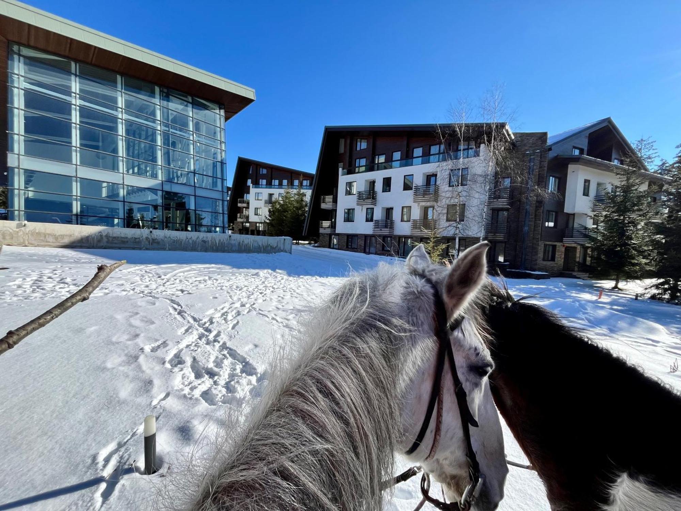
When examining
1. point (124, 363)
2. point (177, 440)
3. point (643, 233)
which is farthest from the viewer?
point (643, 233)

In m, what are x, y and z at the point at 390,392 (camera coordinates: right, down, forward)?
(0.15, 0.41, 0.88)

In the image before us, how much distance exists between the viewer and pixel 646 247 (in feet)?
56.3

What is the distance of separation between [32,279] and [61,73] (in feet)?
51.4

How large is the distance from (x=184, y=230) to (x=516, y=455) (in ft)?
69.5

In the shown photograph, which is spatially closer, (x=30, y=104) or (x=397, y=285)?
(x=397, y=285)

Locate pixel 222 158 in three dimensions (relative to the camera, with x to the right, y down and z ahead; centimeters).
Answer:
(-883, -725, 2195)

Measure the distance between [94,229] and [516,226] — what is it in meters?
27.0

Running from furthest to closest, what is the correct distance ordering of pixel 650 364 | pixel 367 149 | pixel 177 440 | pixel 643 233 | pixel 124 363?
1. pixel 367 149
2. pixel 643 233
3. pixel 650 364
4. pixel 124 363
5. pixel 177 440

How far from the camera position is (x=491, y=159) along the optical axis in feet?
62.6

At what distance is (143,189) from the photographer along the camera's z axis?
18125 millimetres

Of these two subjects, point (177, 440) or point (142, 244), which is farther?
point (142, 244)

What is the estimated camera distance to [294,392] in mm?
770

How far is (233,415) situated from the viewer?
874 millimetres

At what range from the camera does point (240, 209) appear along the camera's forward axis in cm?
5972

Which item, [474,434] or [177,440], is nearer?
[474,434]

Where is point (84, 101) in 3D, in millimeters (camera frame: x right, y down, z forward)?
(-14544, -8777, 16672)

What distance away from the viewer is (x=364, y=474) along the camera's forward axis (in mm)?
762

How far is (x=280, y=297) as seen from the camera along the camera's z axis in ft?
25.3

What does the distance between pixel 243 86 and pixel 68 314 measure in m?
20.7

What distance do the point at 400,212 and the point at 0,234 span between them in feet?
86.8

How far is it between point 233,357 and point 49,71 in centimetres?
2137

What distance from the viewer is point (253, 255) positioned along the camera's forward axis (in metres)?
17.1
